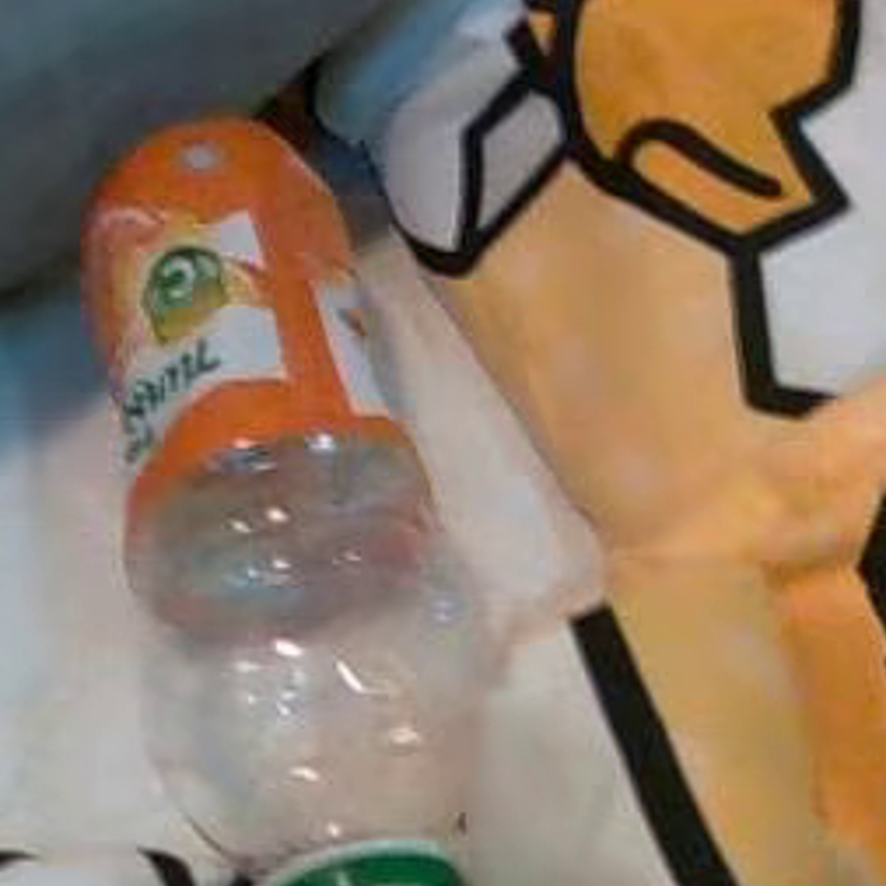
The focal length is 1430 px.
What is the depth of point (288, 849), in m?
0.223
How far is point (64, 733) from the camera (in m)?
0.251
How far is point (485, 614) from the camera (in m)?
0.260
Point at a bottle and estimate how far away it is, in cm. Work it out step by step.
Location: (292, 569)
Edge pixels: (152, 619), (464, 577)
Size in pixels = √((464 - 152)² + (619 - 577)²) = 315 px
True size ≈ 5.6 cm
Depth = focal length × true size / size in pixels = 1430 × 5.6 / 315 = 25.4 cm
